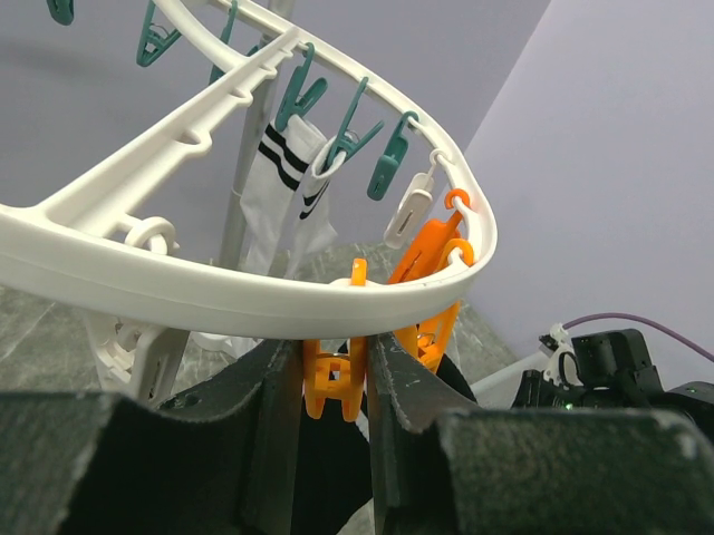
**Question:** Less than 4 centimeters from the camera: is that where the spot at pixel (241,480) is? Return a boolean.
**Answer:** false

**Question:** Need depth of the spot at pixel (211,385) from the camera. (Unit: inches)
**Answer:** 3.3 inches

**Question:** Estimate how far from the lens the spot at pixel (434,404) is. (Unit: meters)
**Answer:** 0.075 meters

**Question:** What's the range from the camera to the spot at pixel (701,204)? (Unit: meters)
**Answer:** 0.612 meters

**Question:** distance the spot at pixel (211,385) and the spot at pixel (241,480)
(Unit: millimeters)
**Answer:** 25 millimeters

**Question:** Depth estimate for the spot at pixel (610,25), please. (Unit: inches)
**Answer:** 26.6 inches

